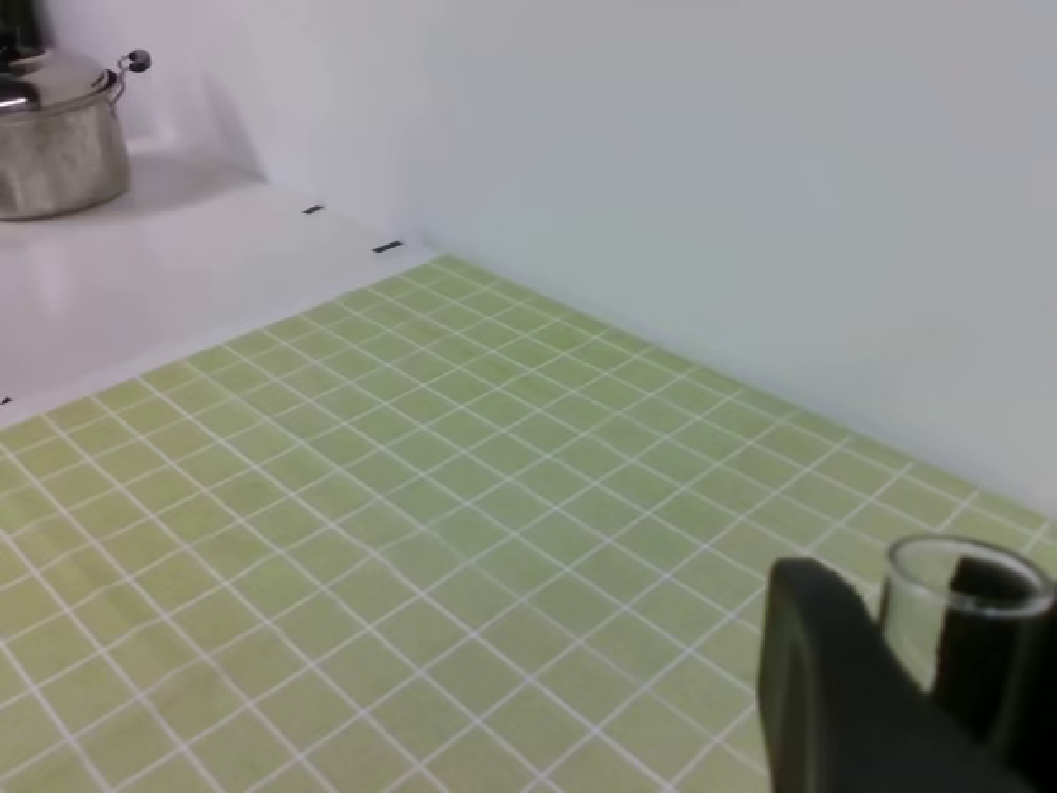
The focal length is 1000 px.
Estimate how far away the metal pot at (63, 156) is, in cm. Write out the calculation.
Physical span ≈ 18.6 cm
Opposite edges: (75, 55), (75, 210)
Span in pixels = 210 - 55 = 155 px
Distance from the camera = focal length * physical span / span in pixels = 1000 * 18.6 / 155 = 120.0 cm
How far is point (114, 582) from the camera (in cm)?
61.6
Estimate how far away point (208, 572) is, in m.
0.623
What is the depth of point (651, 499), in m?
0.677
